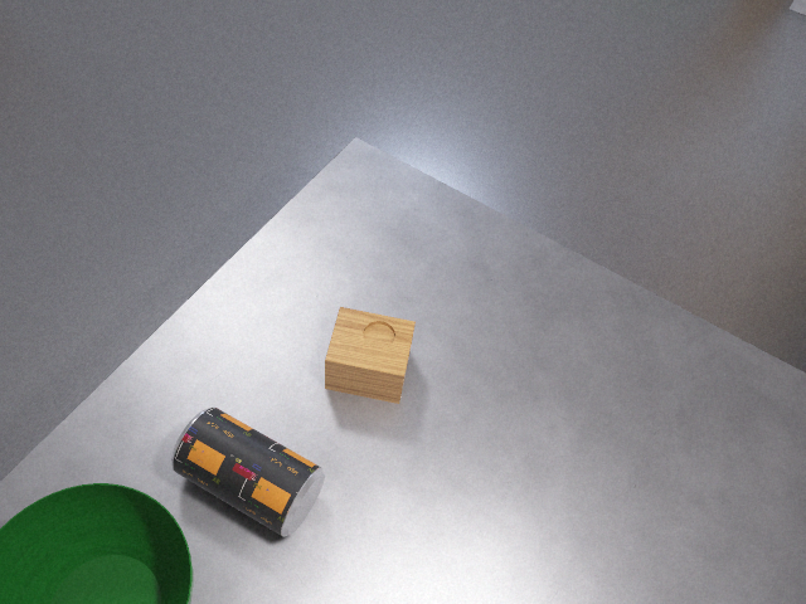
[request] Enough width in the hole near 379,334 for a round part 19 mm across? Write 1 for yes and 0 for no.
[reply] 1
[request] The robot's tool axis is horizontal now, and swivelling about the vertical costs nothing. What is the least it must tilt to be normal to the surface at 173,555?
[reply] 30 degrees
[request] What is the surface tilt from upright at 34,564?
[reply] 33 degrees
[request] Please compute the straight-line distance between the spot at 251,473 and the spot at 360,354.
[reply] 152 mm
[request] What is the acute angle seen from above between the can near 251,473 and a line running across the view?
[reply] 29 degrees
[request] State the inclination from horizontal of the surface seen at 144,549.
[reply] 50 degrees
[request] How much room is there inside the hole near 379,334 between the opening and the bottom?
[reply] 6 mm
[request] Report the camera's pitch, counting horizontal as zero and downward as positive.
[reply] 56 degrees
